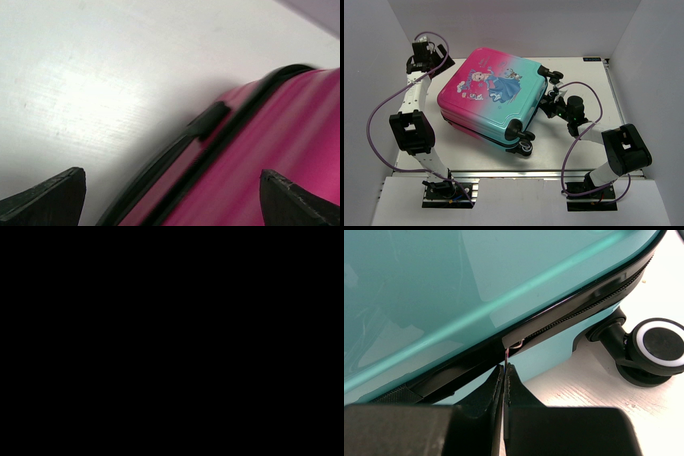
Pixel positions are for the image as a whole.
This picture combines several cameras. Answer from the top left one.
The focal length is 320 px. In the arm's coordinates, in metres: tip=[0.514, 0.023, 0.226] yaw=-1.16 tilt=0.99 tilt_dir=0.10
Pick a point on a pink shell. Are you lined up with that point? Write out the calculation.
Pink shell: at (316, 185)
Going straight down, the gripper lands at: (94, 161)
Error right in the image ≈ 0.085 m
Error up in the image ≈ -0.009 m
Image right, in the arm's axes = (cos(yaw), sin(yaw)) = (cos(-1.16), sin(-1.16)) = (0.399, -0.917)
Image up, in the arm's axes = (-sin(yaw), cos(yaw)) = (0.917, 0.399)
Move = error right × image right + error up × image up = 0.085 × (0.399, -0.917) + (-0.009) × (0.917, 0.399) = (0.026, -0.082) m
New position = tip + move = (0.514, 0.023) + (0.026, -0.082) = (0.540, -0.059) m
Length of the move = √(0.026² + (-0.082)²) = 0.086 m
Lined up (within 0.02 m)? 0.086 ≥ 0.02, so no
